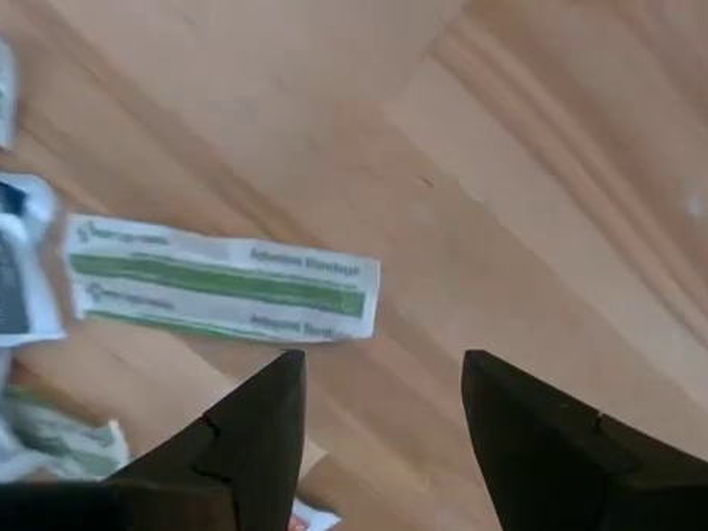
How far left or right of the fingertips is the long pale-green strip, in inches?
Answer: 1.7 to the left
Please tell me the depth of the long pale-green strip as seen from the camera. Answer in inches.
Answer: 5.7
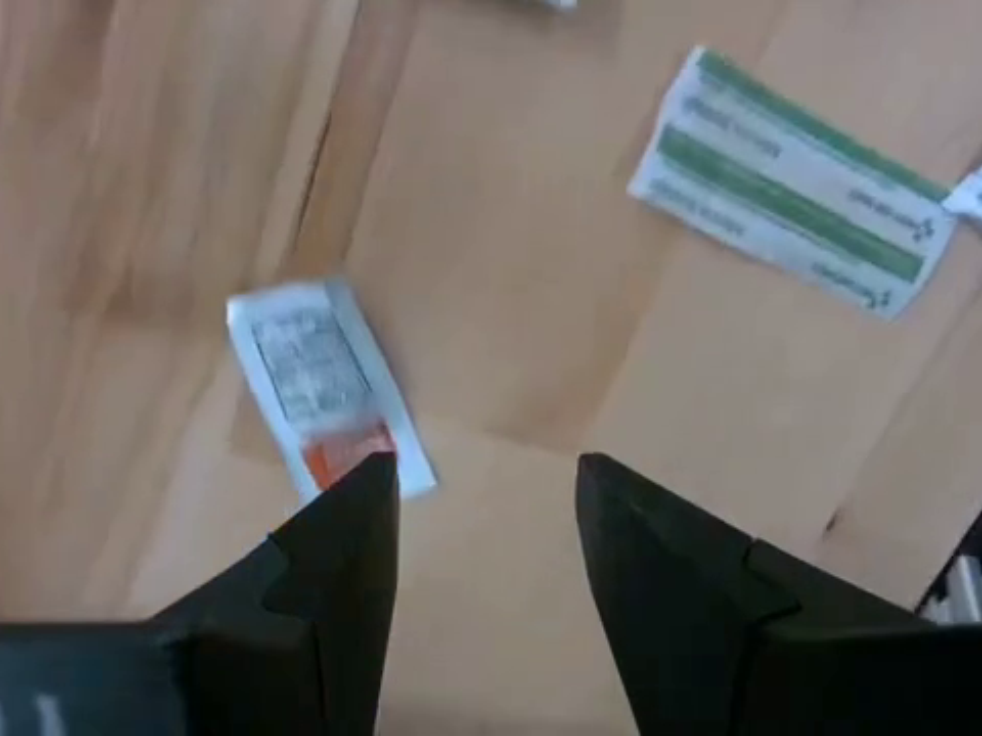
How far left or right of the fingertips is the single small white packet @ <322, 385>, in inches?
Answer: 1.5 to the left
Please tell me the depth of the single small white packet @ <322, 385> as seen from the camera. Answer in inches.
Answer: 6.3
